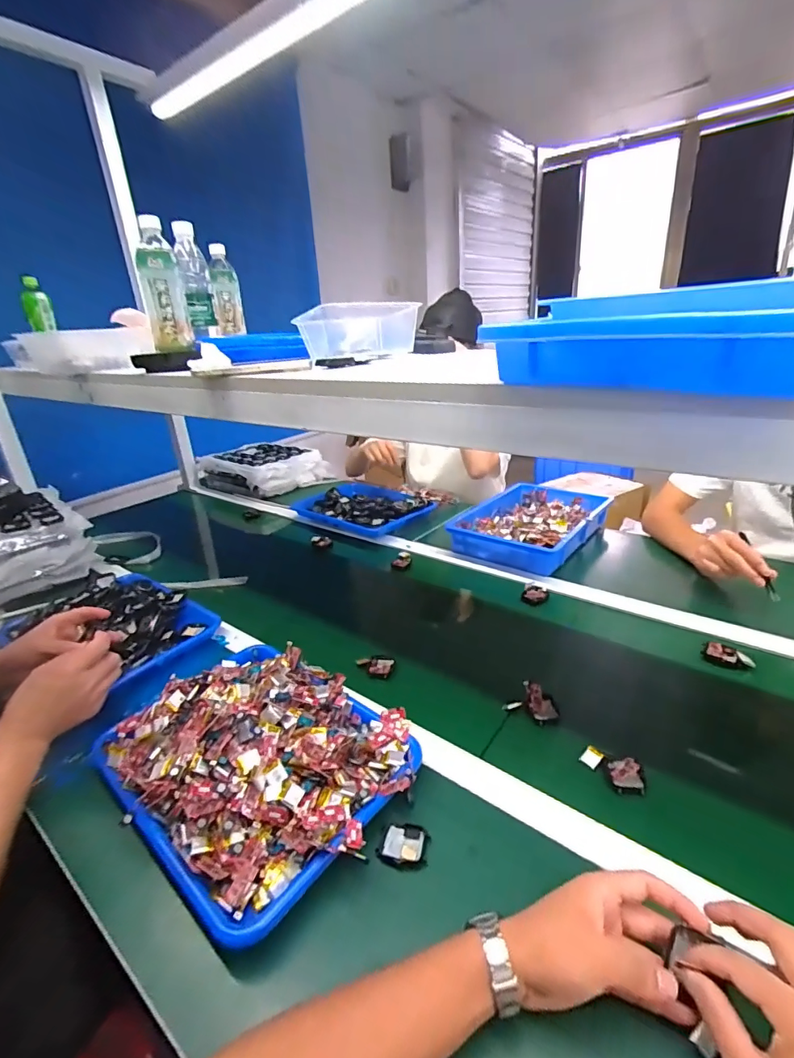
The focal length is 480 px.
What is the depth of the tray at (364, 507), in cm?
128.0
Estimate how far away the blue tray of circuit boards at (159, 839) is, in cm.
54.7
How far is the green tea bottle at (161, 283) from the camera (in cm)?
76.7
